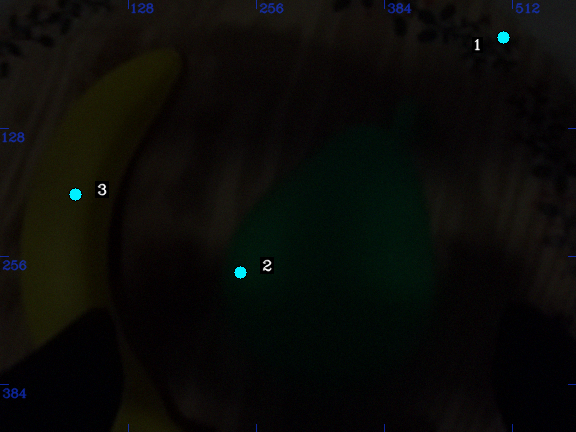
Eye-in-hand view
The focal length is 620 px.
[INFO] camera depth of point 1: 20.1 cm
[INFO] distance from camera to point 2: 17.5 cm
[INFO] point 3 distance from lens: 19.7 cm
